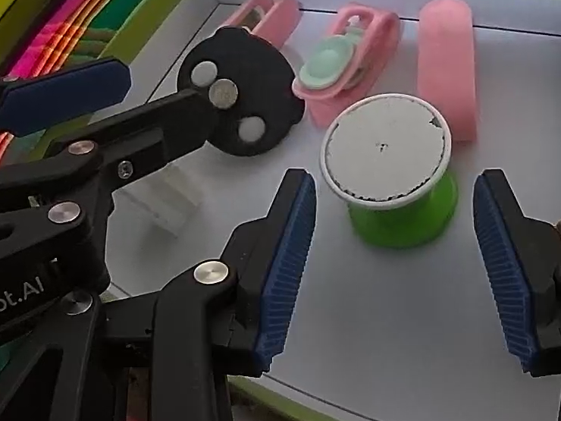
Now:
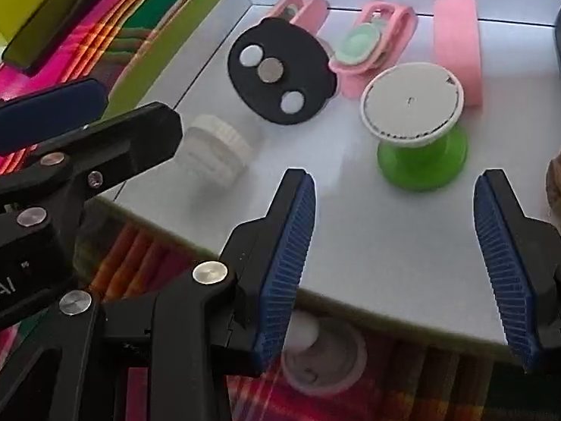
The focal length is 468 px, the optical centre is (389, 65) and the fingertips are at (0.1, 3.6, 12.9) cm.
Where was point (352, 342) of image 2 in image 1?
out of view
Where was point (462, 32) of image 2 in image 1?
[454, 49]
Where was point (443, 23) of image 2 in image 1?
[432, 38]
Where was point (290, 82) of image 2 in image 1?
[249, 106]
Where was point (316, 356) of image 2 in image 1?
out of view
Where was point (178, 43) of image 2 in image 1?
[135, 50]
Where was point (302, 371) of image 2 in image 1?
out of view
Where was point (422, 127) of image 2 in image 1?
[397, 186]
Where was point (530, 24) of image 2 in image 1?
[538, 33]
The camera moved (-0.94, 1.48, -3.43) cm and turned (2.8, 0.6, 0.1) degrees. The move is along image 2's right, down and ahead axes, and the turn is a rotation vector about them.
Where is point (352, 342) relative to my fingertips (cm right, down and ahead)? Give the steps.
In image 1: out of view, so can't triangulate
Estimated depth ≈ 11.6 cm
Right of the camera ≈ -1.1 cm
Down from the camera ≈ 7.9 cm
From the fingertips = (right, down, depth) − fingertips = (-1.1, 7.9, 11.6) − (0.1, 3.6, 12.9) = (-1.2, 4.3, -1.3) cm
Between the fingers? no
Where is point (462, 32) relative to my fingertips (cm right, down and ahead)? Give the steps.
In image 1: (454, 49)
Lens distortion: small
With the camera's turn undone = (454, 49) rotated by (-2.8, -0.6, -0.1) degrees = (449, 72)
Parallax in y = 72 − 32 = 40 px
Pixels from centre = 72 − 65 = 7 px
Depth = (focal length × move down − pixels from centre × move ahead) / parallax = (468 × 1.48 − 7 × (-3.43)) / 40 = (692.64 − (-24.01)) / 40 = 716.65 / 40 = 17.9 cm
Right of the camera = (x − centre x) × depth / focal length = (462 − 389) × 17.9 / 468 = 2.8 cm
Down from the camera = (y − centre y) × depth / focal length = (32 − 65) × 17.9 / 468 = -1.3 cm
From the fingertips = (right, down, depth) − fingertips = (2.8, -1.3, 17.9) − (0.1, 3.6, 12.9) = (2.7, -4.9, 5.0) cm
Between the fingers? no
